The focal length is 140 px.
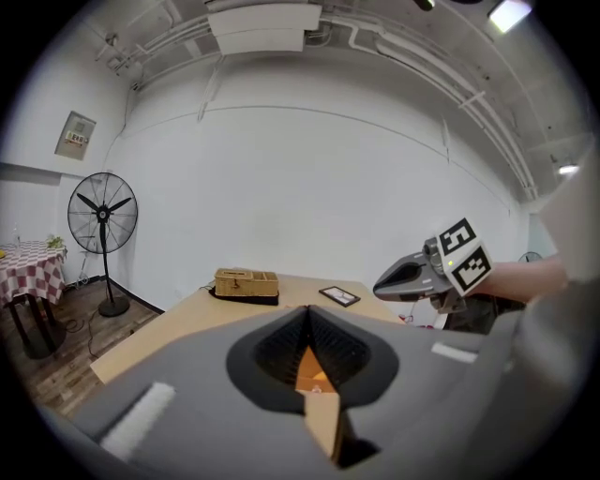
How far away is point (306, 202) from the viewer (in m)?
0.98

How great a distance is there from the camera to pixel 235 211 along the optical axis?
975 millimetres

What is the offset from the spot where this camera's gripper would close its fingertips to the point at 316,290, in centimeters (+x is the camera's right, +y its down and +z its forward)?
(7.6, 26.0, 71.7)

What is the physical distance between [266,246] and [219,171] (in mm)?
702

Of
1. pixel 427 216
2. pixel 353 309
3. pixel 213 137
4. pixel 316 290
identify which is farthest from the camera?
pixel 427 216

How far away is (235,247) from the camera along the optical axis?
1.00m

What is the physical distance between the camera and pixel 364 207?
1.00 metres

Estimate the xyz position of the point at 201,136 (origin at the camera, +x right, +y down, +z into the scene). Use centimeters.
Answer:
(-89.2, -90.3, 91.7)

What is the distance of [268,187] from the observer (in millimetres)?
969

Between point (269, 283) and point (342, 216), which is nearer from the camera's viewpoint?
point (269, 283)

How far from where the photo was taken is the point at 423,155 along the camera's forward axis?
0.98 meters

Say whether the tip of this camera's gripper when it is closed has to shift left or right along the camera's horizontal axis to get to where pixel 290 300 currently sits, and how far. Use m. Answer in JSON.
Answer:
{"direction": "left", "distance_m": 0.069}

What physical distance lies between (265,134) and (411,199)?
1305 millimetres

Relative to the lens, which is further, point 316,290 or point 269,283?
point 316,290

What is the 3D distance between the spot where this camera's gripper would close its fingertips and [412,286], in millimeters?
184

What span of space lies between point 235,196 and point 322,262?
0.81 m

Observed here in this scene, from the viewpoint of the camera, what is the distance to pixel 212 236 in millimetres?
985

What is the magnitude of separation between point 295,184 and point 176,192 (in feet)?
3.40

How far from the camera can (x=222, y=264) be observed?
1.00 m

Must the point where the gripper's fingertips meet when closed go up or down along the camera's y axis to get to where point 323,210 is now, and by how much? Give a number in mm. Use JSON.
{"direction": "up", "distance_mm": 257}

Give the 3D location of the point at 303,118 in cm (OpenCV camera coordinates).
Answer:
(0.5, -97.6, 93.7)

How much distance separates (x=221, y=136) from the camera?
0.93m

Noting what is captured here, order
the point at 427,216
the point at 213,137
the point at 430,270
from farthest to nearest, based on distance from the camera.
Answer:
the point at 427,216 > the point at 213,137 > the point at 430,270

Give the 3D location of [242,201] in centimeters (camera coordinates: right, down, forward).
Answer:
(-44.2, -27.8, 97.1)

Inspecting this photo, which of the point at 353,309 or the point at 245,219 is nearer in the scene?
the point at 353,309

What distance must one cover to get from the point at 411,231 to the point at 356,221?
523mm

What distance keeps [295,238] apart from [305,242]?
7.2cm
